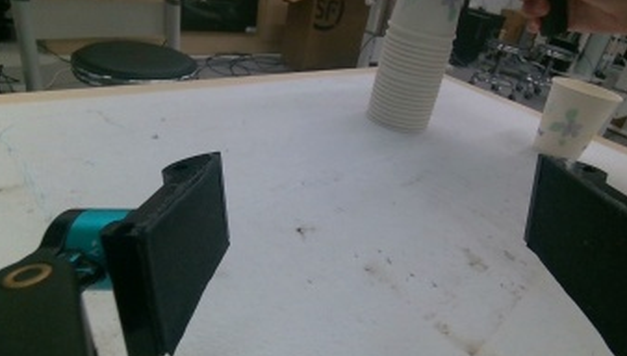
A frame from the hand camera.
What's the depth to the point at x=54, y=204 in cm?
24.4 cm
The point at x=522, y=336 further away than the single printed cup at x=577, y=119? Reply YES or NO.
NO
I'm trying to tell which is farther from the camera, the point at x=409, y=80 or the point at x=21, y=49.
The point at x=21, y=49
